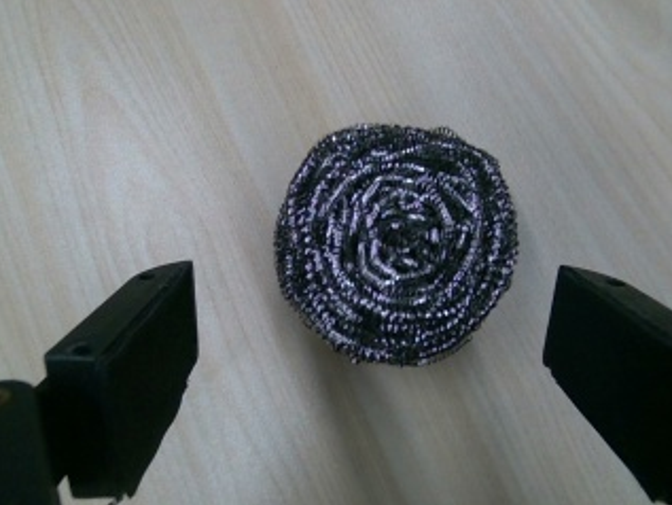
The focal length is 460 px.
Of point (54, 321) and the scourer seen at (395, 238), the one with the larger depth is point (54, 321).
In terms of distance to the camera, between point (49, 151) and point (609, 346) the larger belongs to point (49, 151).
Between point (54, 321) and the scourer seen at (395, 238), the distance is 114 millimeters.
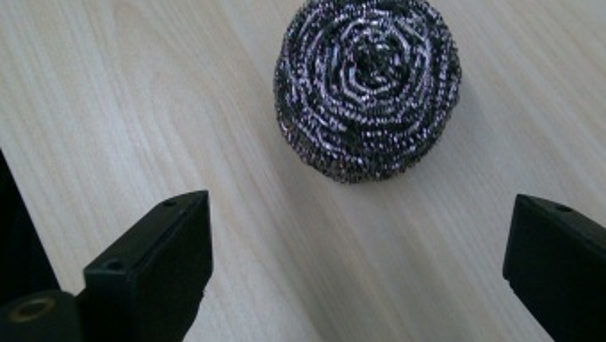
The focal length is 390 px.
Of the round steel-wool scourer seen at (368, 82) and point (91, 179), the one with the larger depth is point (91, 179).
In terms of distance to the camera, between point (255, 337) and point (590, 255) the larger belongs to point (255, 337).
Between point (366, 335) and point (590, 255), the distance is 86 millimeters.
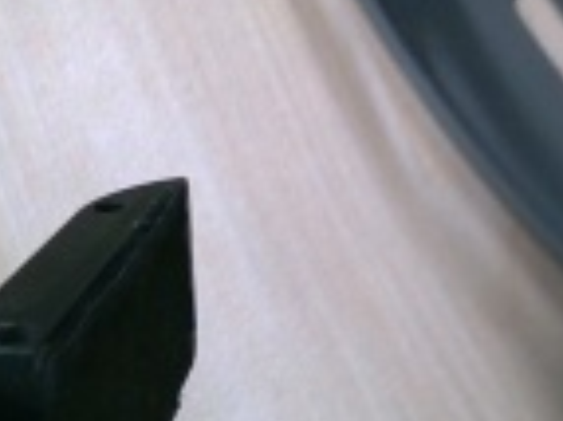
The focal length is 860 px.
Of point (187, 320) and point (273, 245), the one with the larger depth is point (273, 245).
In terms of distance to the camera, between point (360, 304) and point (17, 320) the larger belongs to point (360, 304).
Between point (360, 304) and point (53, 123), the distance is 81 millimeters.
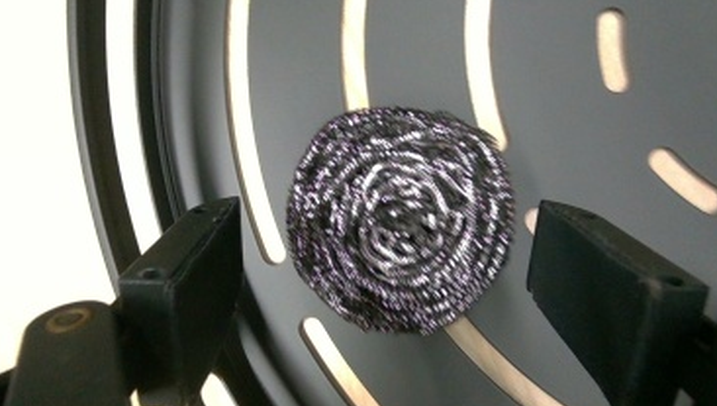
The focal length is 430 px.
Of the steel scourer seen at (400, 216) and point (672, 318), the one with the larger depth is the steel scourer seen at (400, 216).
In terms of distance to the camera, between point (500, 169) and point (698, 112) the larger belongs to point (698, 112).
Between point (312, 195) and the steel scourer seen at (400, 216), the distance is 23 millimeters.
